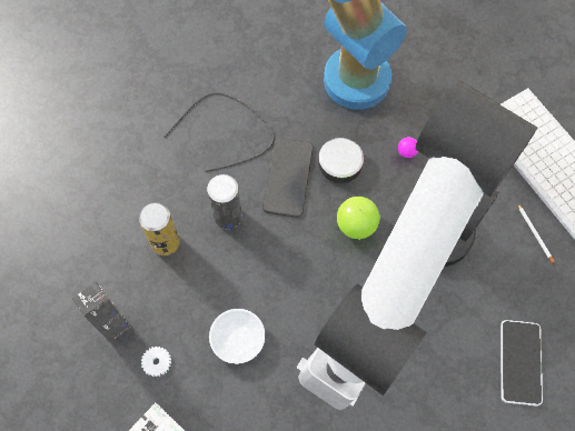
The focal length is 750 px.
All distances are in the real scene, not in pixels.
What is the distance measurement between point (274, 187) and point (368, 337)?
552 mm

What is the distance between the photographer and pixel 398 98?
1508 mm

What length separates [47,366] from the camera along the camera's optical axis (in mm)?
1302

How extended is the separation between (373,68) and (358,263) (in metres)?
0.362

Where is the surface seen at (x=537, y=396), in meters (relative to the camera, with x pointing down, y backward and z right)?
(0.308, -1.273, 0.427)

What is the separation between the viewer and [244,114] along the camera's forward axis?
149.3cm

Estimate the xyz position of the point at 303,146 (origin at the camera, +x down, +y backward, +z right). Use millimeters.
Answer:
(-136, -1457, 30)

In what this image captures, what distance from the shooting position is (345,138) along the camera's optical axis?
4.716 feet

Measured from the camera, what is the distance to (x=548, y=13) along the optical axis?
158.8 centimetres

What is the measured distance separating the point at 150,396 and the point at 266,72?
2.231 ft

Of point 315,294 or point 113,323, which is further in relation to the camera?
point 315,294

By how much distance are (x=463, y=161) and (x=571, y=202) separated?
0.617m

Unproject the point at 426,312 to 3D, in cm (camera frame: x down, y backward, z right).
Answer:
(17.4, -133.8, 24.9)

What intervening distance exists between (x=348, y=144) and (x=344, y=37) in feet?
0.682

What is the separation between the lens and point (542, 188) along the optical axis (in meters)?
1.416

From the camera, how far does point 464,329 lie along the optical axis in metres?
1.326

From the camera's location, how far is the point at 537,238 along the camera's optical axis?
1386 millimetres

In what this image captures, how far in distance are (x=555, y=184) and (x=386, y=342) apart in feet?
2.182

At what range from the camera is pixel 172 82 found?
1.522 metres
